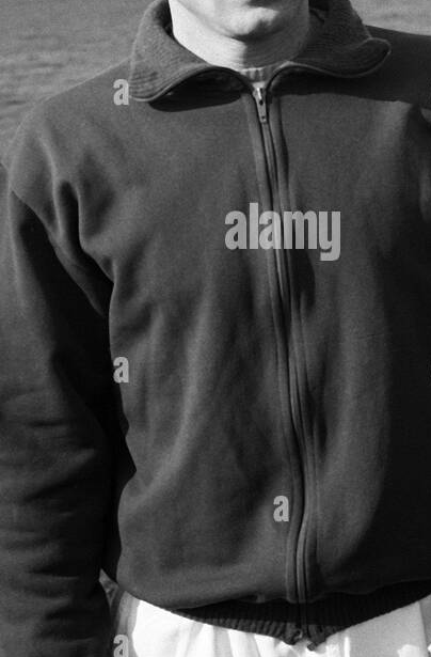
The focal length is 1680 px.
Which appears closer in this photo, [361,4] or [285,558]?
[285,558]

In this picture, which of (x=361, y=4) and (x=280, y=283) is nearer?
(x=280, y=283)

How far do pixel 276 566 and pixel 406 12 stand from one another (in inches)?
484

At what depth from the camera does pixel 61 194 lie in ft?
4.85

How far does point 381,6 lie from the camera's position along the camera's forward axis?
1364cm

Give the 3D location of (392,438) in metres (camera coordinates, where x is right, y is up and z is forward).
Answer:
(0.16, -0.10, 1.50)

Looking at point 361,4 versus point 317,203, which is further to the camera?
point 361,4

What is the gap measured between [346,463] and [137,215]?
29 cm

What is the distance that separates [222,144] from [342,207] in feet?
0.40

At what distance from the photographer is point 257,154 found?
1482 mm

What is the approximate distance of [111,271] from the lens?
149 cm

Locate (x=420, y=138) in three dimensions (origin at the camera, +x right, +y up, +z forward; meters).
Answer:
(0.18, 0.17, 1.48)

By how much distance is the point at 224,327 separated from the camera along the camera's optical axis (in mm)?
1486

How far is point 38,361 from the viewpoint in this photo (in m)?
1.52

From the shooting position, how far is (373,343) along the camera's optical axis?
149 cm

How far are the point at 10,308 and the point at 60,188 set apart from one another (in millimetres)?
124

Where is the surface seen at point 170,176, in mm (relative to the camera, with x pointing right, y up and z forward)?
(-40, 134, 1481)

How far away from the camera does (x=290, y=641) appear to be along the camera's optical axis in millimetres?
1511

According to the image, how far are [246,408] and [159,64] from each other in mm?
320

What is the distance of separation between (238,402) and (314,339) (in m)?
0.09

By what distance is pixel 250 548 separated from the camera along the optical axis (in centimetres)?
151
